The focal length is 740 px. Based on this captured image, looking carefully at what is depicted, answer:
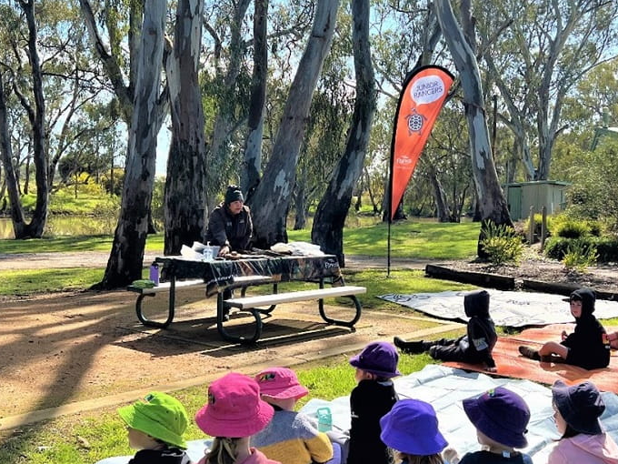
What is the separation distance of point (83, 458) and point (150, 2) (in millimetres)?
9408

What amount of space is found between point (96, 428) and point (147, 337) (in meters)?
3.00

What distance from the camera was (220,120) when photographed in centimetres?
2333

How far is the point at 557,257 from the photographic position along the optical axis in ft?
54.6

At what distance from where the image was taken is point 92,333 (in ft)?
26.5

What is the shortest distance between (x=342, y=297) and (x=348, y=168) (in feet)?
15.6

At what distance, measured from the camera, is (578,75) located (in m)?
37.0

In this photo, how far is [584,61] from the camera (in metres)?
37.4

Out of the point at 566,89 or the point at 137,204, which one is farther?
the point at 566,89

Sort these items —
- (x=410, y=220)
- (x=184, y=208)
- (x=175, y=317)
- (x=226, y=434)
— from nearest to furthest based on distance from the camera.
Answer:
(x=226, y=434) → (x=175, y=317) → (x=184, y=208) → (x=410, y=220)

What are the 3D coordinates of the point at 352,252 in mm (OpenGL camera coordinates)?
(1315, -612, -22312)

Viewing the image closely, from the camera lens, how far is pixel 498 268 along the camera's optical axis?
1431cm

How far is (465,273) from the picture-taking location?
1275cm

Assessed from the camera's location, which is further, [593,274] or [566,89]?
[566,89]

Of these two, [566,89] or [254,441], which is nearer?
[254,441]

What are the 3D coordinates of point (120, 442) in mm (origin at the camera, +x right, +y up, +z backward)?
(-1150, -1287, -4637)

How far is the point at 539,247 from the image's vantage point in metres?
18.9

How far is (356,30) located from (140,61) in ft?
18.5

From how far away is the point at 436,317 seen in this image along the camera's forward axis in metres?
9.43

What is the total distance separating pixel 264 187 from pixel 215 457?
11.8 metres

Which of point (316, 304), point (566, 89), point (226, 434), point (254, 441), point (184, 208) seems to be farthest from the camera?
point (566, 89)

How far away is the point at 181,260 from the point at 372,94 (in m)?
9.27

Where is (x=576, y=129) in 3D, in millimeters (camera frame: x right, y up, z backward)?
(17893, 6835, -48356)
